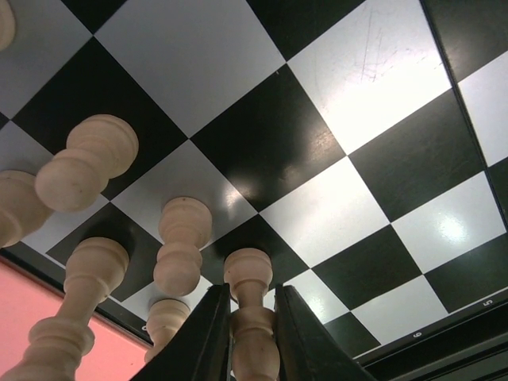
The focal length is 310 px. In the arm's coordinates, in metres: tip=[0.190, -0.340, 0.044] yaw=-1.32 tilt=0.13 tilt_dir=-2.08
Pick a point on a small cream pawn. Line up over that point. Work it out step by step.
Small cream pawn: pixel (101, 151)
Going straight down, the gripper lands at: (253, 304)
Error right in the picture: about -0.034 m
Error up in the picture: about 0.052 m
Picture right, in the arm's axes = (cos(yaw), sin(yaw)) = (cos(-1.32), sin(-1.32)) = (0.248, -0.969)
Picture up, in the arm's axes = (-sin(yaw), cos(yaw)) = (0.969, 0.248)
Move = error right * picture right + error up * picture up = -0.034 * (0.248, -0.969) + 0.052 * (0.969, 0.248) = (0.042, 0.046) m
Goal = tip + move = (0.190, -0.340) + (0.042, 0.046) = (0.232, -0.294) m
Length of the move = sqrt(0.042^2 + 0.046^2) = 0.062 m
Lined up before the move (within 0.02 m)? 0.062 >= 0.02, so no
